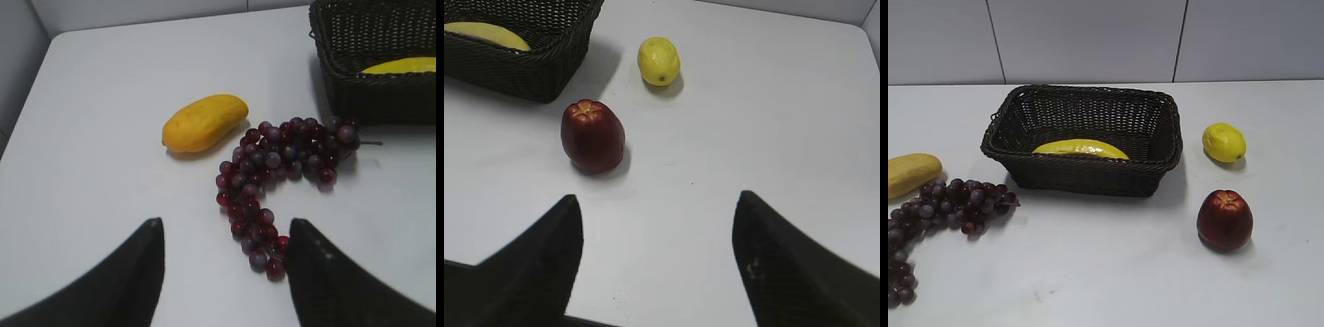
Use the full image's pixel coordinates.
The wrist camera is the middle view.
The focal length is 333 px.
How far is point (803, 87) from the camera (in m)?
0.507
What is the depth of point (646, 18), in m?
0.637
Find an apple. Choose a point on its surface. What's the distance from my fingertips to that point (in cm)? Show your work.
Where the fingertips would meet: at (660, 221), depth ~ 12.1 cm
Apple: at (592, 136), depth ~ 36.7 cm
Ahead = object depth - fingertip depth = 36.7 - 12.1 = 24.6 cm
Right of the fingertips ~ -7.6 cm
Down from the fingertips ~ -4.1 cm
Distance = sqrt(ahead**2 + right**2 + down**2) = sqrt(24.6**2 + (-7.6)**2 + (-4.1)**2) = 26.1 cm
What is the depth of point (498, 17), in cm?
59.8
